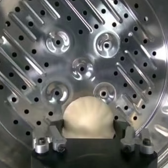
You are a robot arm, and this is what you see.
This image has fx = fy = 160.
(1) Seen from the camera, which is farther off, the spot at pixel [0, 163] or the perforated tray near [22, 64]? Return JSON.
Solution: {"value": "perforated tray near [22, 64]"}
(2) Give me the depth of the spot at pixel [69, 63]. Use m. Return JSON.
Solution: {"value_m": 0.22}
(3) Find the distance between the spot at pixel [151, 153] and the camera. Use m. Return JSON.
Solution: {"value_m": 0.14}
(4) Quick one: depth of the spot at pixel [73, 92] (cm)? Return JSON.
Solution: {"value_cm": 23}
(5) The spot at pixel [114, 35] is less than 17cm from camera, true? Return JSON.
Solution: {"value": false}
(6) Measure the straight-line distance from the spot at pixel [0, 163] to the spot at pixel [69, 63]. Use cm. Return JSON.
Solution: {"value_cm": 14}
